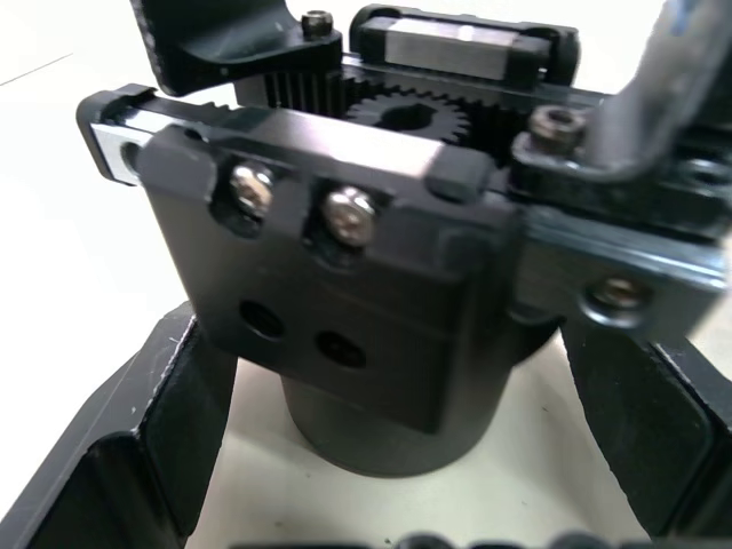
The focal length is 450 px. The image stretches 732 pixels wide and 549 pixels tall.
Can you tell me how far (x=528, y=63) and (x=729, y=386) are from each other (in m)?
0.052

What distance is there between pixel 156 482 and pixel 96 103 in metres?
0.053

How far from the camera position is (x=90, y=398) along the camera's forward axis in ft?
0.203

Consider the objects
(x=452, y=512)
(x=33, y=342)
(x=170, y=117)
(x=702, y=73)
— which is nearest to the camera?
(x=702, y=73)

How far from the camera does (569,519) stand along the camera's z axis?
8.0 centimetres

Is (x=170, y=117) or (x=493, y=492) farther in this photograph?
(x=493, y=492)

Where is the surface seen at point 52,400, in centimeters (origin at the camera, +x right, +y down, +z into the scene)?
(-6.8, 2.8, 9.7)

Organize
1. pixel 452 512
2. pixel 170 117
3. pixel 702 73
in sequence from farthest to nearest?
pixel 452 512
pixel 170 117
pixel 702 73

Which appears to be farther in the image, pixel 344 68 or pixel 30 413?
pixel 30 413

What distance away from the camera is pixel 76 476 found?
53mm

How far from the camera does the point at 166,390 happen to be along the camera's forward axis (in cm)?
6.3

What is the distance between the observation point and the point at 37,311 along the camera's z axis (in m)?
0.115

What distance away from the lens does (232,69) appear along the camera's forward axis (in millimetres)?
62

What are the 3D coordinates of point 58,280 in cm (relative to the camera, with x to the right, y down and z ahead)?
(-8.4, 0.3, 12.3)

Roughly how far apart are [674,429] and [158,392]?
0.072 meters

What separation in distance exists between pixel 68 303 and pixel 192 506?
2.93 inches

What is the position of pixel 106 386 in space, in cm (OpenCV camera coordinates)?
(-3.6, 1.6, 6.3)

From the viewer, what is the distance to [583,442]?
90 mm

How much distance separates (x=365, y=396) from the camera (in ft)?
0.177

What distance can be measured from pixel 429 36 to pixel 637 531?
0.089 meters

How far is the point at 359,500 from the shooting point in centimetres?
8.4

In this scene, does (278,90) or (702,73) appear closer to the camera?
(702,73)
